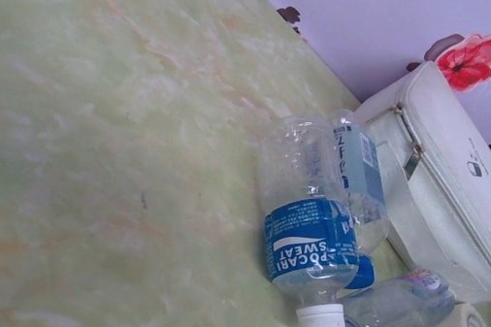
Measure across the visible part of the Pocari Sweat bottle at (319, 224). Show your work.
Actual size ≈ 6.0 cm
Edge pixels: (264, 232), (350, 221)
Size in pixels = sqrt((350 - 264)^2 + (232 - 221)^2) = 87 px
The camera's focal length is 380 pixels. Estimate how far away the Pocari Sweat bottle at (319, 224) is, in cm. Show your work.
Depth = focal length * actual size / size in pixels = 380 * 6.0 / 87 = 26.2 cm
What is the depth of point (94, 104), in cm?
24.2
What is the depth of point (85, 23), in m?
0.263
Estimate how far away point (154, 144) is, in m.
0.262
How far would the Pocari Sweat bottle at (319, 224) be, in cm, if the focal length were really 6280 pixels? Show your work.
Depth = focal length * actual size / size in pixels = 6280 * 6.0 / 87 = 433.1 cm
